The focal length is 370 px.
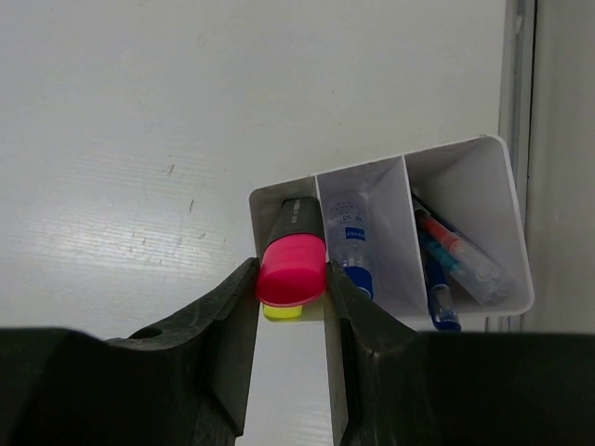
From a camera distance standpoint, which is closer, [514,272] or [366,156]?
[514,272]

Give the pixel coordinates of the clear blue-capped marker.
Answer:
(348, 240)

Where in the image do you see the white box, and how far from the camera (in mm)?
(466, 187), 228 mm

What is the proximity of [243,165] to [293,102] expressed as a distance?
0.239 ft

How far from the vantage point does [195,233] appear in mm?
316

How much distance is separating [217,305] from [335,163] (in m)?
0.245

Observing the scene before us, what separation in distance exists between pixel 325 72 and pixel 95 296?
0.283 m

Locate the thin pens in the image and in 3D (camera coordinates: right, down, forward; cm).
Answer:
[446, 255], at (8.8, 2.2, 22.7)

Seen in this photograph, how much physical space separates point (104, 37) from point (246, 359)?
1.134 ft

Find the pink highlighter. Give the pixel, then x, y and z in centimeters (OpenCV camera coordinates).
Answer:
(292, 265), at (-0.5, 1.6, 13.4)

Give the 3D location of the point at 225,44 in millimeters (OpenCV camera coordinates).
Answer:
(-73, -161, 331)

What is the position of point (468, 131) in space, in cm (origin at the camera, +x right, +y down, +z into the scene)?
(14.7, -8.1, 32.9)

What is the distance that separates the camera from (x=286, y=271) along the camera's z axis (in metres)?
0.133

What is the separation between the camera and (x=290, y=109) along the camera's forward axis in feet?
1.074

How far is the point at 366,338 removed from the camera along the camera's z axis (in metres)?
0.072

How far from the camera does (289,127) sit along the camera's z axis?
326 mm

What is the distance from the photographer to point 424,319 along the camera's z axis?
201 millimetres

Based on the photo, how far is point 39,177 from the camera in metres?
0.318

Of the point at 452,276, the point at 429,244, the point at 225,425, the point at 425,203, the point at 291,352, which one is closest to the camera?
the point at 225,425

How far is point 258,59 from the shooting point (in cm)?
33.1
